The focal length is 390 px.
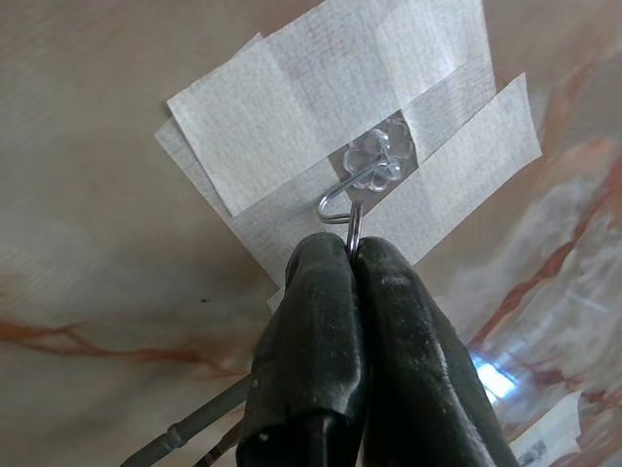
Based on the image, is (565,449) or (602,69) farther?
(565,449)

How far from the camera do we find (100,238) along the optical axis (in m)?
0.10

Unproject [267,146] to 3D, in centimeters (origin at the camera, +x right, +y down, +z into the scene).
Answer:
(-1.1, -2.2, 10.4)

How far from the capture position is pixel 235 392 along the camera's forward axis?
0.432 ft

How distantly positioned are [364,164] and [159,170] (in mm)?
58

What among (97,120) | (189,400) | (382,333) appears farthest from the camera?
(189,400)

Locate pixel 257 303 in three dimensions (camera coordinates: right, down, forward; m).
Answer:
(-0.017, 0.023, 0.124)

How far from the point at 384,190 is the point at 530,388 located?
0.625 feet

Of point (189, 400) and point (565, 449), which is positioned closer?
point (189, 400)

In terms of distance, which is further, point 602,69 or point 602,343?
point 602,343

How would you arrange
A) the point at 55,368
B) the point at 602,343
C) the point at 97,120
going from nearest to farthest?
1. the point at 97,120
2. the point at 55,368
3. the point at 602,343

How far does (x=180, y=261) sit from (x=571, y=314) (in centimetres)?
21.3

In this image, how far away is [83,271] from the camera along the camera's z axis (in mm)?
99

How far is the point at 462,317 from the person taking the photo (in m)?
0.17

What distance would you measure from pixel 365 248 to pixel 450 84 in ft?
0.20

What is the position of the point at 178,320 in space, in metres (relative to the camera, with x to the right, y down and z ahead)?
(-0.039, 0.027, 0.116)

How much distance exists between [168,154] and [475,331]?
15.7 cm

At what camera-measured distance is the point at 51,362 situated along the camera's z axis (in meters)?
0.11

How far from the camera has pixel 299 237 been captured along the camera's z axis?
12.0cm

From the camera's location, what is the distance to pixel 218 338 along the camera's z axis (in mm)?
125

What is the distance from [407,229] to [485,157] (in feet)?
0.12

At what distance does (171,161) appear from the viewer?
96 millimetres

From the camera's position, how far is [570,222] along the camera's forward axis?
6.82 inches
